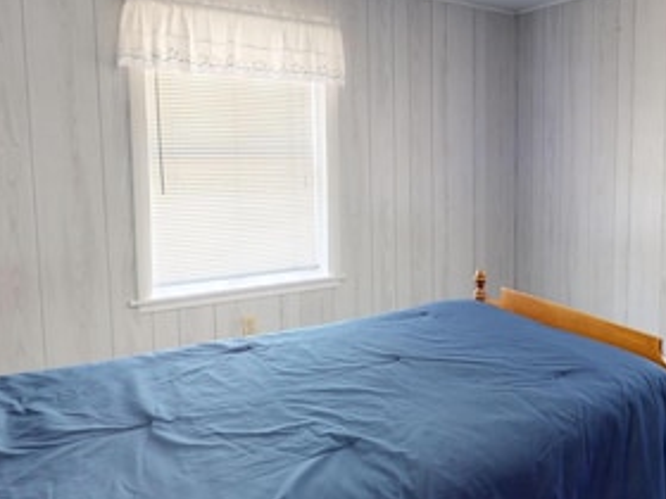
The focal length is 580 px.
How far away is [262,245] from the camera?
3.30m

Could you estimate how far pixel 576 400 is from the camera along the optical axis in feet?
4.68

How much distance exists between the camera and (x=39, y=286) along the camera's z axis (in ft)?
9.40

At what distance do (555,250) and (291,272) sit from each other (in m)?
1.66

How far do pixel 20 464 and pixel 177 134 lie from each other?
1.87 meters

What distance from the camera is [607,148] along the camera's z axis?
3.07m

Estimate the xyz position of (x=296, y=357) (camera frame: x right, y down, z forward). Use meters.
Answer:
(-0.09, 0.34, 1.97)

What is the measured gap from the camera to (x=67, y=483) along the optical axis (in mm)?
1353

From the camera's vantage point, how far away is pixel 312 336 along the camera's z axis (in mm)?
2164

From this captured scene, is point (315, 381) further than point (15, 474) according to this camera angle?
Yes

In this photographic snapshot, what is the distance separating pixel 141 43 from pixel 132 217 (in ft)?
2.58

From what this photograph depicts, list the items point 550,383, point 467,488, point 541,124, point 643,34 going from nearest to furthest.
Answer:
point 467,488 < point 550,383 < point 643,34 < point 541,124

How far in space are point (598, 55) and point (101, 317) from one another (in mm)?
2904

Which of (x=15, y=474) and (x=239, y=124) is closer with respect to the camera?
(x=15, y=474)

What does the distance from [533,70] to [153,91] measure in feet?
7.36

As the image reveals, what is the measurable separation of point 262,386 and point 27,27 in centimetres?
191

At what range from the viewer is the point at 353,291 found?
11.4ft

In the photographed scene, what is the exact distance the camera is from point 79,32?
2768 mm

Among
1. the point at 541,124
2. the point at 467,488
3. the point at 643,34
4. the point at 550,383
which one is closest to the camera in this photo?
the point at 467,488

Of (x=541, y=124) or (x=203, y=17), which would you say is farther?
(x=541, y=124)

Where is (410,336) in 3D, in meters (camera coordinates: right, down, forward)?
(0.29, 0.30, 2.07)

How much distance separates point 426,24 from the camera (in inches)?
134

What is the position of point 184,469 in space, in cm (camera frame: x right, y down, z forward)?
(-28, 45, 136)
